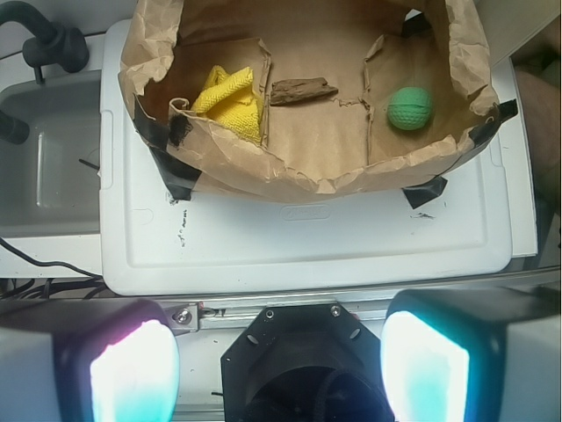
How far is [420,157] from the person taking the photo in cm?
16.2

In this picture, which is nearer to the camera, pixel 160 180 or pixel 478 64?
pixel 478 64

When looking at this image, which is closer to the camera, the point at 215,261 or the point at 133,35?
the point at 133,35

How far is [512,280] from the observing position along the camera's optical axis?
273 mm

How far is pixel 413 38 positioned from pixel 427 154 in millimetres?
194

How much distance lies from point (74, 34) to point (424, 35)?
369 millimetres

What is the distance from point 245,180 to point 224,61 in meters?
0.18

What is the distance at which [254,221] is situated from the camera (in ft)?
0.94

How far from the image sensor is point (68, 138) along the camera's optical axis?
1.198ft

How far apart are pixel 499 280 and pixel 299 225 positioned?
209 mm

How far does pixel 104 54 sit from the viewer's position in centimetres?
31.1

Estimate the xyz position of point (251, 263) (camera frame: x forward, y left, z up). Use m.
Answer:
(0.285, 0.015, -0.047)

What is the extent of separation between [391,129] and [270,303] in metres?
0.21

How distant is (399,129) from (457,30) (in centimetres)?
10.7

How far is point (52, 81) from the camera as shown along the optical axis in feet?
1.04

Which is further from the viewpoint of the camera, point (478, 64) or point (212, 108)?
point (212, 108)

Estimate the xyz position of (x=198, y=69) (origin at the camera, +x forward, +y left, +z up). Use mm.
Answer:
(290, 70, 148)

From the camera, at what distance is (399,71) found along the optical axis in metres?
0.28

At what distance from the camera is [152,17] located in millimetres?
184

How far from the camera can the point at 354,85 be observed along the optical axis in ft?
0.95

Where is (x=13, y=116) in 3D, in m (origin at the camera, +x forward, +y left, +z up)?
(0.336, 0.322, 0.126)
